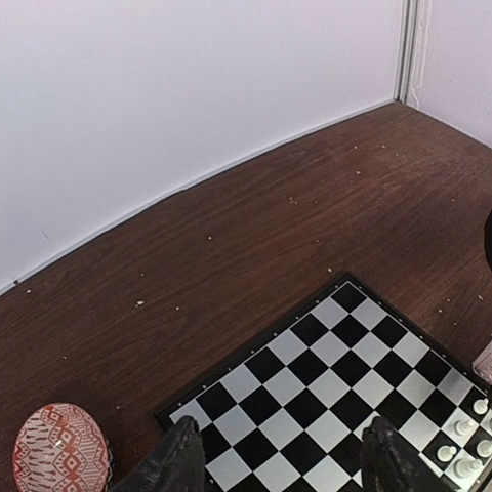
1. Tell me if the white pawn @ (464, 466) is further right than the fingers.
yes
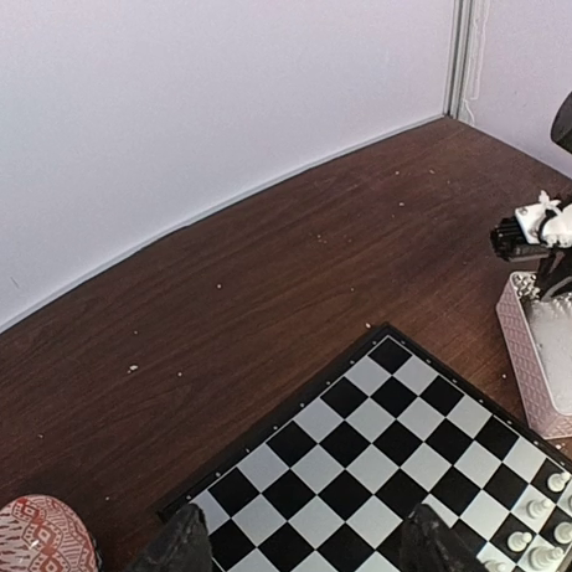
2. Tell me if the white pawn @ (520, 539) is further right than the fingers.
yes
